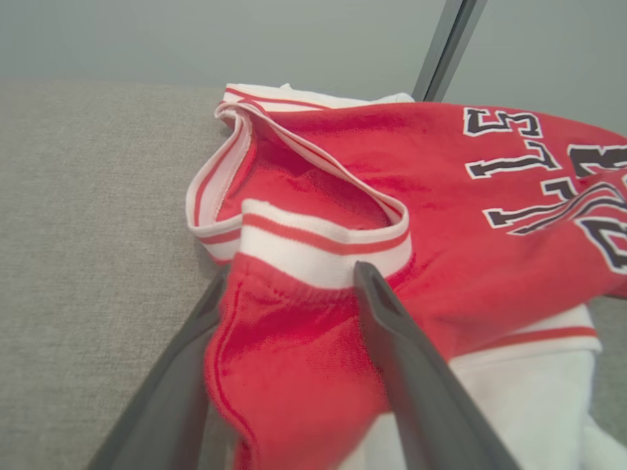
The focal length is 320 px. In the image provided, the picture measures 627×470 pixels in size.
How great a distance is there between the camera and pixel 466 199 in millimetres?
172

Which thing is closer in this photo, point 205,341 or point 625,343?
point 205,341

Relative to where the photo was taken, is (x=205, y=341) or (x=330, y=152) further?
(x=330, y=152)

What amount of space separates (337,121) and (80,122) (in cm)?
17.4

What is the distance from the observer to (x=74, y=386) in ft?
0.325

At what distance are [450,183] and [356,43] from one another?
1.436 ft

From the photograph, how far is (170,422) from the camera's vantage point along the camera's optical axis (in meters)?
0.058

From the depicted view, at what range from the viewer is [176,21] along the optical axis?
45.7 centimetres

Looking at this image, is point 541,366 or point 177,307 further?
point 177,307

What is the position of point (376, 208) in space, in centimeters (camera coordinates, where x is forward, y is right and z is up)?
(16.5, 3.2, 1.3)

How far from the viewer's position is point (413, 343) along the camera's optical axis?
7.2 cm

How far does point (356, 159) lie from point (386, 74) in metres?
0.452

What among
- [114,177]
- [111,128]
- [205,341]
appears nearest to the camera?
[205,341]

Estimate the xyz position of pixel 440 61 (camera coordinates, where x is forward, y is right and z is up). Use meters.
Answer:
(0.570, 0.221, 0.302)

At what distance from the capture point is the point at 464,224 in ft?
0.528

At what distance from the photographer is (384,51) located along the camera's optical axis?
1.743 feet

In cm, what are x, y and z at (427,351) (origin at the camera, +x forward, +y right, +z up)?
(7.1, 2.5, -2.6)

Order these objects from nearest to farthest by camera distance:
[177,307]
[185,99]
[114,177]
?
[177,307]
[114,177]
[185,99]

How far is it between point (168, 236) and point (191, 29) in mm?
453

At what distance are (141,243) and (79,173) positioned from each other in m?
0.069

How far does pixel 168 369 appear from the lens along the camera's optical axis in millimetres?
65

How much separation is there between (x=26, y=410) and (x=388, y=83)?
61.3cm

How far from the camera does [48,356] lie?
10.4 cm
